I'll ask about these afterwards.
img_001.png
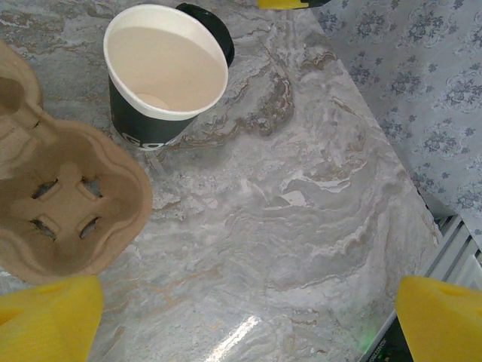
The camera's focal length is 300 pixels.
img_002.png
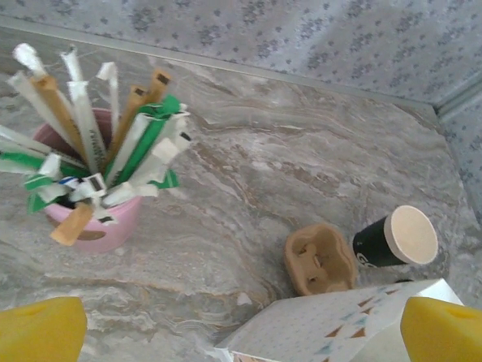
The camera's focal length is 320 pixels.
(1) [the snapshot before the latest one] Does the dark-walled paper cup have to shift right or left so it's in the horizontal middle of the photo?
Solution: Right.
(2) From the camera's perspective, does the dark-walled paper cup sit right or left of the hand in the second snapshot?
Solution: Right.
